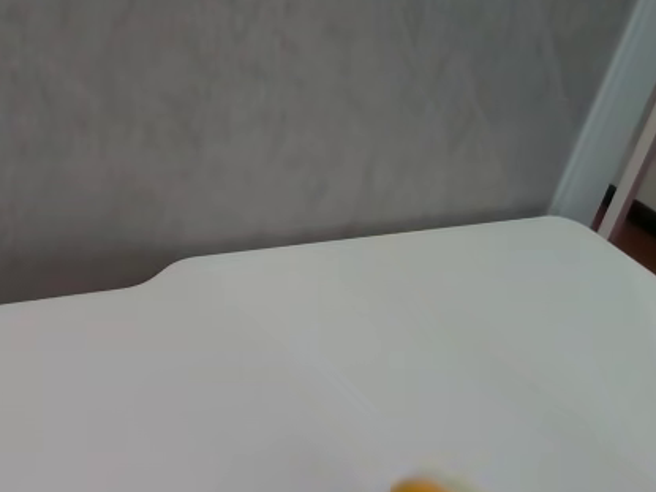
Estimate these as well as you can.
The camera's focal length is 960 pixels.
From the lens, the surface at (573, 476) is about 54.4 cm away.
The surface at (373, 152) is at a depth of 68.7 cm.
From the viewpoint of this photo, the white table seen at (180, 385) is 53.3 cm away.
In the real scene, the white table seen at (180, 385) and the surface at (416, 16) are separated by 28.4 cm, point to point.
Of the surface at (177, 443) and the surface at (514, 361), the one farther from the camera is the surface at (514, 361).
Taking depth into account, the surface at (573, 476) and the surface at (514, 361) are 10.2 cm apart.
